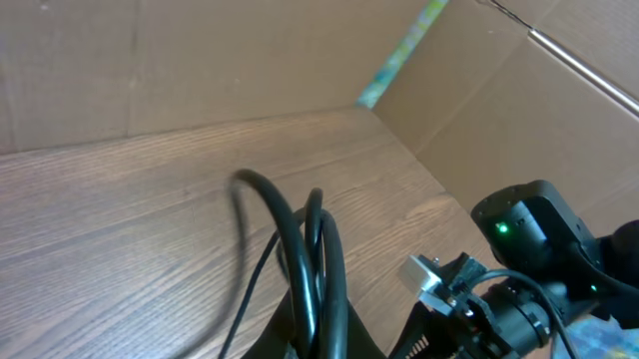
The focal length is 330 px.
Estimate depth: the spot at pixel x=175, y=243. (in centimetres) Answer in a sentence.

The estimated depth of the spot at pixel x=175, y=243 from the camera is 49.0 centimeters.

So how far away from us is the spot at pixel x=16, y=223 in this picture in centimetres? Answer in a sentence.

The spot at pixel x=16, y=223 sits 41.0 centimeters from the camera.

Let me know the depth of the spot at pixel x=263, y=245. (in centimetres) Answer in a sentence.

The distance between the camera and the spot at pixel x=263, y=245 comes out to 55.9 centimeters.

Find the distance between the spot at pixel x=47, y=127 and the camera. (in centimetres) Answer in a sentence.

From the look of it, the spot at pixel x=47, y=127 is 47.0 centimeters from the camera.

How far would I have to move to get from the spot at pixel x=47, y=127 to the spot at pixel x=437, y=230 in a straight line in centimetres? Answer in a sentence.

Measured in 3D, the distance from the spot at pixel x=47, y=127 to the spot at pixel x=437, y=230 is 80.6 centimeters.

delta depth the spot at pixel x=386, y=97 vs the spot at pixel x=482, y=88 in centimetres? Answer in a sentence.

The distance from the camera to the spot at pixel x=386, y=97 exceeds that to the spot at pixel x=482, y=88 by 19.6 centimeters.

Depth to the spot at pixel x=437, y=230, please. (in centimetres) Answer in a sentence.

The range from the camera to the spot at pixel x=437, y=230 is 81.9 centimeters.

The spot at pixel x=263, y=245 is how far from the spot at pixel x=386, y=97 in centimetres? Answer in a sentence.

The estimated distance from the spot at pixel x=263, y=245 to the spot at pixel x=386, y=97 is 68.5 centimeters.

